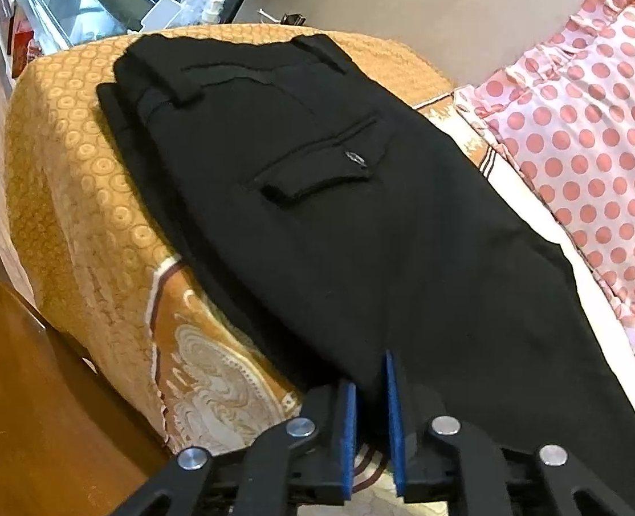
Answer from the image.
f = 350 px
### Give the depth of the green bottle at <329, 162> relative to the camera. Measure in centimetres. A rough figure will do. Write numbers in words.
Not in view.

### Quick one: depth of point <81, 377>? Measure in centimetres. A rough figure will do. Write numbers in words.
Thirty-five centimetres.

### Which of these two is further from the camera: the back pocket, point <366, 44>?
Point <366, 44>.

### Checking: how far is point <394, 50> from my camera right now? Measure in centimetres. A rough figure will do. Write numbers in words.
Forty-five centimetres.

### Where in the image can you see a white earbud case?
White earbud case not visible.

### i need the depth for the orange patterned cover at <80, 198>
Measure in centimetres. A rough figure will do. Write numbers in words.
Thirteen centimetres.

